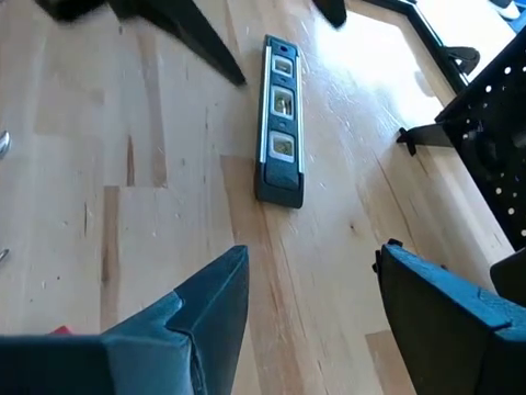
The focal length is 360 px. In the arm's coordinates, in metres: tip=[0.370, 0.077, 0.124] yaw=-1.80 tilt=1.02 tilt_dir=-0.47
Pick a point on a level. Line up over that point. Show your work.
Level: at (279, 120)
Going straight down, the gripper lands at: (216, 351)
Error right in the picture ≈ 0.033 m
Error up in the picture ≈ 0.202 m
Picture right, in the arm's axes = (cos(yaw), sin(yaw)) = (cos(-1.80), sin(-1.80)) = (-0.227, -0.974)
Picture up, in the arm's axes = (-sin(yaw), cos(yaw)) = (0.974, -0.227)
Move = error right * picture right + error up * picture up = 0.033 * (-0.227, -0.974) + 0.202 * (0.974, -0.227) = (0.189, -0.078) m
Target = tip + move = (0.370, 0.077) + (0.189, -0.078) = (0.559, -0.001) m
Length of the move = sqrt(0.189^2 + (-0.078)^2) = 0.204 m
Lined up to begin with (within 0.02 m)? 0.204 >= 0.02, so no
